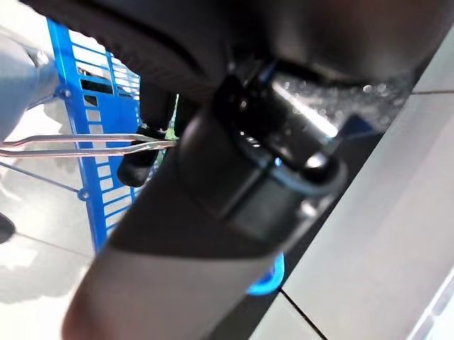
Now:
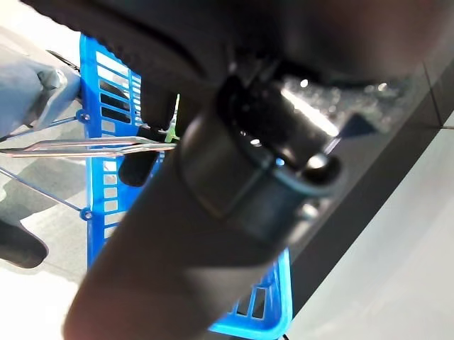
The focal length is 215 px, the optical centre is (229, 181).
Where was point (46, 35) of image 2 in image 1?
[28, 34]
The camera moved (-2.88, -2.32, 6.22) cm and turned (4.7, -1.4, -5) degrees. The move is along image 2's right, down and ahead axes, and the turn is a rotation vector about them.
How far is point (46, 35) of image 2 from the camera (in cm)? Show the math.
Same point in image 1: (28, 34)
Lens distortion: too large to triangulate
Depth ≈ 35.9 cm
